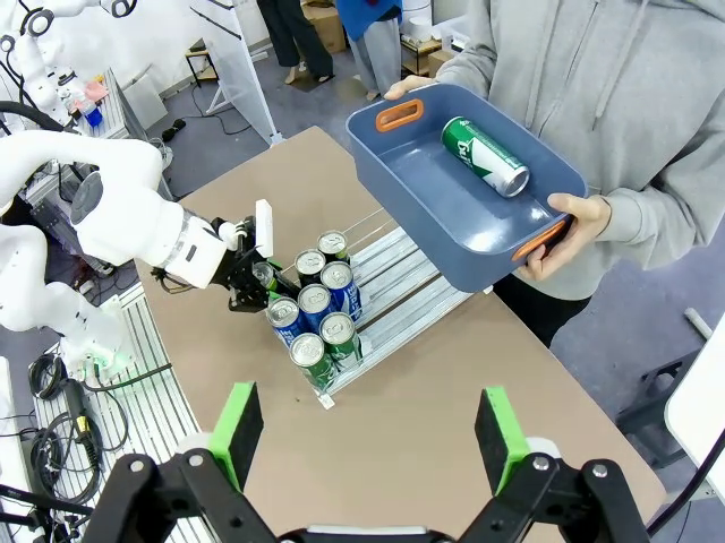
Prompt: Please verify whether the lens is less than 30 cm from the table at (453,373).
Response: Nope.

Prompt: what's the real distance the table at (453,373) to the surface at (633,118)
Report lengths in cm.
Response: Roughly 49.4 cm.

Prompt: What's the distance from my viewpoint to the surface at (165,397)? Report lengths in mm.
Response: Roughly 850 mm.

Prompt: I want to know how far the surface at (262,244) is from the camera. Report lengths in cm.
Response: Roughly 50.3 cm.

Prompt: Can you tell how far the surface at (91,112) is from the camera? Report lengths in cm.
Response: Roughly 152.1 cm.

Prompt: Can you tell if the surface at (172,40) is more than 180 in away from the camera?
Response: Nope.

